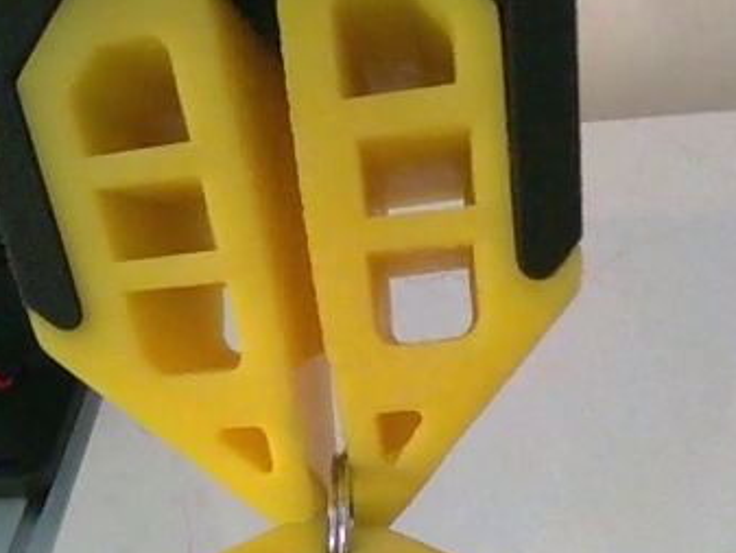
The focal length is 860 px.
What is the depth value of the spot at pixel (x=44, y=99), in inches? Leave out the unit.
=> 3.2
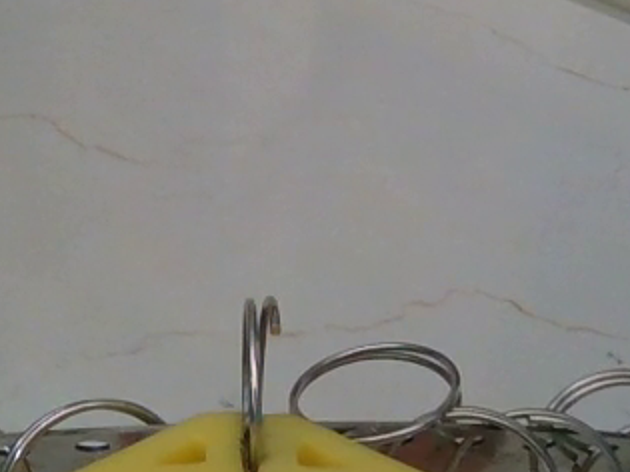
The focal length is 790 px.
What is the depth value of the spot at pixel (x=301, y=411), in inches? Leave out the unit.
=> 12.2
